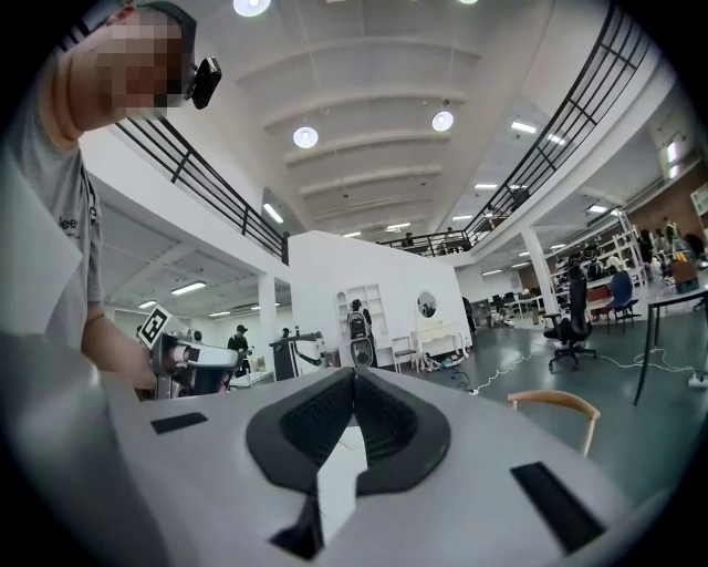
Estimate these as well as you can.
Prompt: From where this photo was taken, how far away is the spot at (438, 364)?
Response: Maybe 255.9 centimetres.

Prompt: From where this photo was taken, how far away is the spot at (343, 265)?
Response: Maybe 368.1 centimetres.

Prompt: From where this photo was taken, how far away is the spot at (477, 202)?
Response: Maybe 606.2 centimetres.

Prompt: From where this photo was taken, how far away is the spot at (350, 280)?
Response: Maybe 358.7 centimetres.

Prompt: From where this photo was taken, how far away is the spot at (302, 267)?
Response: Maybe 382.0 centimetres.

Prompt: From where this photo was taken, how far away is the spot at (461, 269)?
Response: Maybe 559.0 centimetres.

